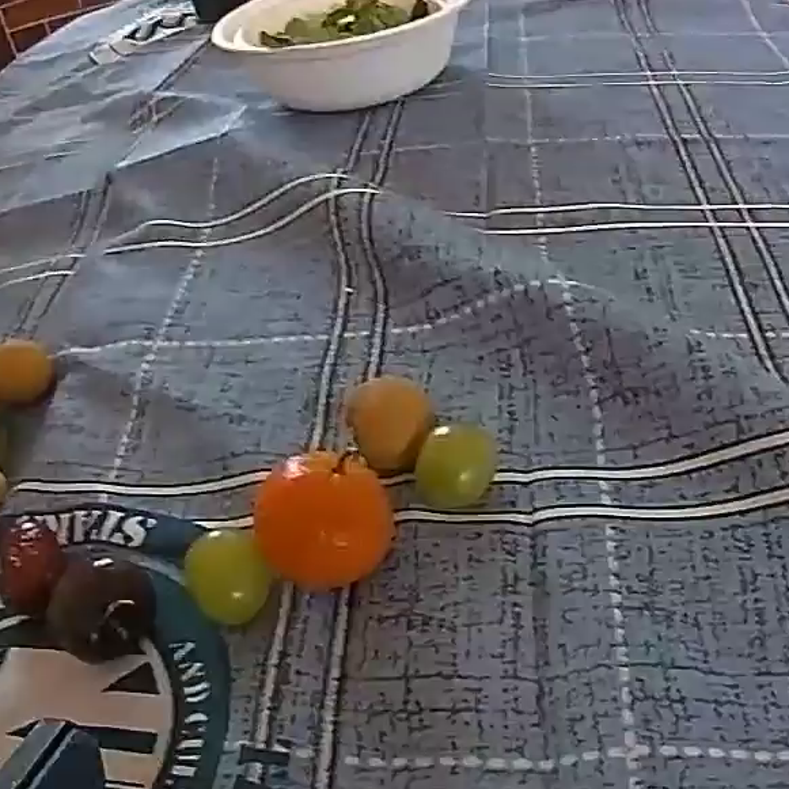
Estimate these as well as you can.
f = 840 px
A string stretched from the brown fruit seen at (390, 413) to the green grape seen at (223, 572) would measure 6.5 cm.
Measured across, the brown fruit seen at (390, 413) comes to 2.4 cm.
The green grape seen at (223, 572) has a depth from the camera of 21.2 cm.
